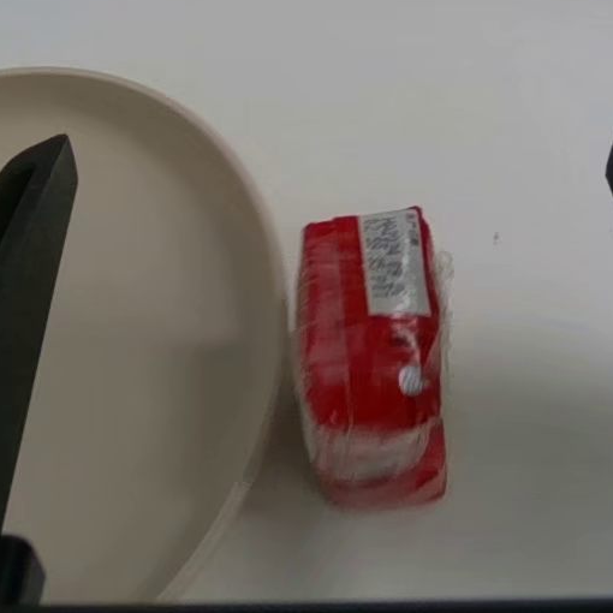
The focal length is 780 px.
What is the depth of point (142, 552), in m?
0.226
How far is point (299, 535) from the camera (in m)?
0.225
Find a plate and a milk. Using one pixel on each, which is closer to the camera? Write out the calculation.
Plate: at (160, 232), depth ~ 28.5 cm
Milk: at (372, 352), depth ~ 17.4 cm
Compare the depths: 17.4 < 28.5
Answer: milk
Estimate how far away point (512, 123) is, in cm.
28.7
